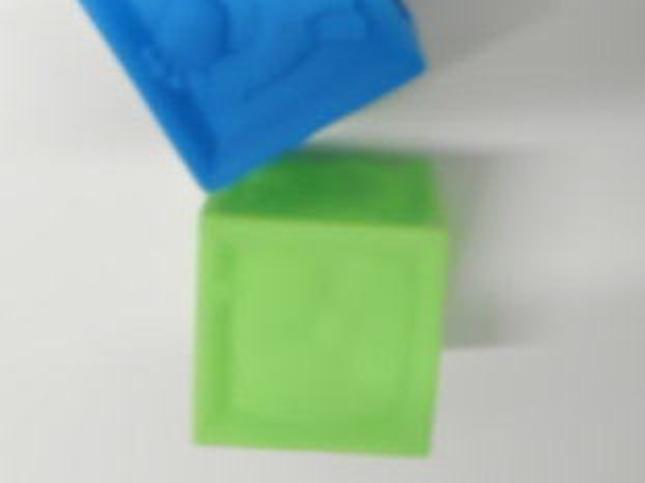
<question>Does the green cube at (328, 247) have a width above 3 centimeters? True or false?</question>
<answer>true</answer>
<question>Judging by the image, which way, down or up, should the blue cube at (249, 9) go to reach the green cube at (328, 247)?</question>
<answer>down</answer>
